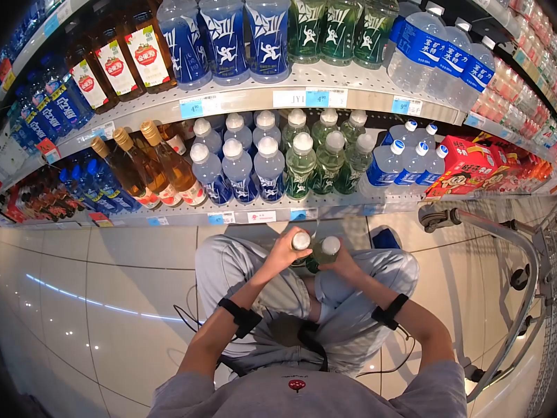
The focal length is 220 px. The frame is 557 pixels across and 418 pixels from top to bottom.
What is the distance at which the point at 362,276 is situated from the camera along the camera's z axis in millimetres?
429

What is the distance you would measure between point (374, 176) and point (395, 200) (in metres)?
0.172

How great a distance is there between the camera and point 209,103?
342 millimetres

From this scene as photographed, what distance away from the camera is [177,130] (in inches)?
23.99

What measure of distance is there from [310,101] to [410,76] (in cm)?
22.2

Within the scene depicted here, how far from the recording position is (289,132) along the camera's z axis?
19.05 inches

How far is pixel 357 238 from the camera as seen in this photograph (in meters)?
0.694

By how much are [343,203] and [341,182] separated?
0.254 feet

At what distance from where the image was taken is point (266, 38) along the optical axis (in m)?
0.249

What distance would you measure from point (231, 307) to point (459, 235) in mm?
961

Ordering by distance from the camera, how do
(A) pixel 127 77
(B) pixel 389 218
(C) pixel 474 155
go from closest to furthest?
(A) pixel 127 77
(C) pixel 474 155
(B) pixel 389 218

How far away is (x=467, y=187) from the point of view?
1.872ft

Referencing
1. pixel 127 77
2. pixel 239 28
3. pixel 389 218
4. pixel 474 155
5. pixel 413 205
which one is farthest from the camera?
pixel 389 218

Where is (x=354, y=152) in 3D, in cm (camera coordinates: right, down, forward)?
(17.2, -12.8, 45.1)

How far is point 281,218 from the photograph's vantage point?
0.629m

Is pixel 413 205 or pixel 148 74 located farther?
pixel 413 205

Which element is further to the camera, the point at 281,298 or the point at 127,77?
the point at 281,298

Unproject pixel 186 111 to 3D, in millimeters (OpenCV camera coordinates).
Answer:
(-174, -183, 347)

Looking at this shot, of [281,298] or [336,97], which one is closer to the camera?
[336,97]

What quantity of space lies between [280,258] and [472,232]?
3.248 feet

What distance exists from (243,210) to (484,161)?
0.805 m

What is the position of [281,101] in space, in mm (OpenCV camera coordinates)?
(3, -195, 355)

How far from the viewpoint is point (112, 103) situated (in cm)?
32.8
